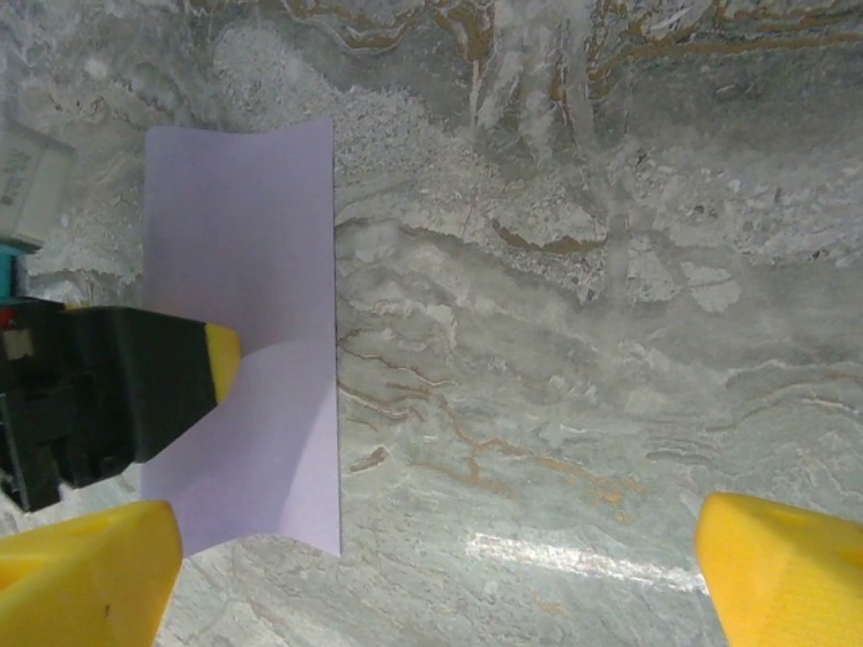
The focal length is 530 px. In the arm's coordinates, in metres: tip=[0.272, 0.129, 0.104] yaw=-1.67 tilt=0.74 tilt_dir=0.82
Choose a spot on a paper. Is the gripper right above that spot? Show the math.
Paper: at (237, 205)
Going straight down, the gripper lands at: (606, 429)
Offset right in the picture ≈ -0.182 m
Offset up in the picture ≈ 0.095 m
Picture right, in the arm's axes = (cos(yaw), sin(yaw)) = (cos(-1.67), sin(-1.67)) = (-0.099, -0.995)
Picture up, in the arm's axes = (-sin(yaw), cos(yaw)) = (0.995, -0.099)
Move = offset right · picture right + offset up · picture up = -0.182 · (-0.099, -0.995) + 0.095 · (0.995, -0.099) = (0.113, 0.172) m
Target = tip + move = (0.272, 0.129) + (0.113, 0.172) = (0.385, 0.301) m
Distance to move = √(0.113² + 0.172²) = 0.206 m
Lined up (within 0.02 m)? 0.206 ≥ 0.02, so no
